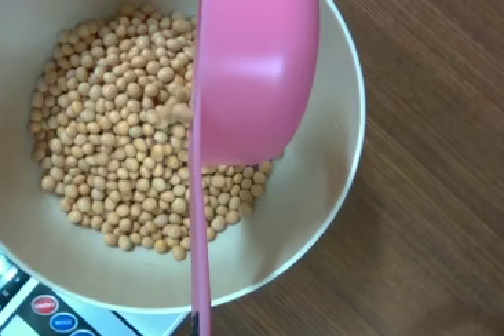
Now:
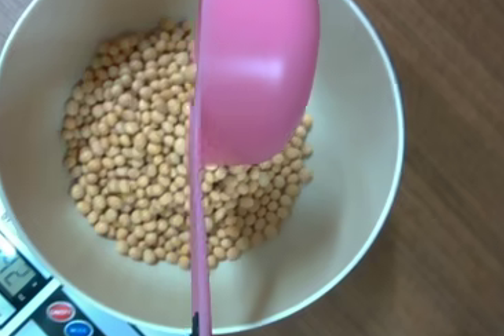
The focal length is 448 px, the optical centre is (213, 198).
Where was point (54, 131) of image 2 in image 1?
[21, 124]
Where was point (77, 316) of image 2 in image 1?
[61, 308]
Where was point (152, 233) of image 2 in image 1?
[125, 219]
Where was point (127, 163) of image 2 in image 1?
[96, 150]
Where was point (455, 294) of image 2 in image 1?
[445, 261]
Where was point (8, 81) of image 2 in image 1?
out of view
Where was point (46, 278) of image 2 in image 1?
[27, 273]
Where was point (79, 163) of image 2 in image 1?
[48, 154]
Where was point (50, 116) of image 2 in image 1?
[15, 110]
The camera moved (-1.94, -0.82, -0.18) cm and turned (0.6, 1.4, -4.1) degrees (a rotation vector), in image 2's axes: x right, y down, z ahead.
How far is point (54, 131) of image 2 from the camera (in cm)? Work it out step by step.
Match in image 1: (21, 124)
Lens distortion: small
Without the rotation = (21, 124) rotated by (-0.6, -1.4, 4.1) degrees = (14, 114)
Parallax in x = 14 − 54 = -40 px
Pixels from centre = 14 − 213 = -199 px
Depth = (focal length × move right − pixels from centre × move ahead) / parallax = (448 × (-1.94) − (-199) × (-0.18)) / (-40) = (-869.12 − 35.82) / (-40) = -904.94 / (-40) = 22.6 cm
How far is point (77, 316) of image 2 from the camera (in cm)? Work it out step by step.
Match in image 1: (61, 308)
Lens distortion: small
Without the rotation = (61, 308) rotated by (-0.6, -1.4, 4.1) degrees = (41, 302)
Parallax in x = 41 − 77 = -36 px
Pixels from centre = 41 − 213 = -172 px
Depth = (focal length × move right − pixels from centre × move ahead) / parallax = (448 × (-1.94) − (-172) × (-0.18)) / (-36) = (-869.12 − 30.96) / (-36) = -900.08 / (-36) = 25.0 cm
